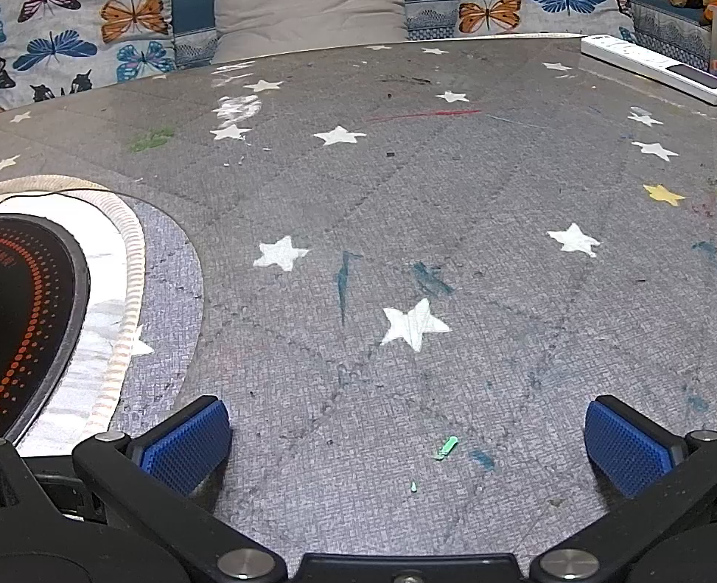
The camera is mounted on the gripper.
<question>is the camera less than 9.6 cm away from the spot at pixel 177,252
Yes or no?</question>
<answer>no</answer>
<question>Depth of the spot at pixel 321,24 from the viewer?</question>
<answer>149.1 cm</answer>
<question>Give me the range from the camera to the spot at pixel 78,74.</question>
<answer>137.6 cm</answer>
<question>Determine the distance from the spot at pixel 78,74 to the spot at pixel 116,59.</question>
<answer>12.1 cm</answer>
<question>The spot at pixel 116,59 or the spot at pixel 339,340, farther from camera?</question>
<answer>the spot at pixel 116,59</answer>
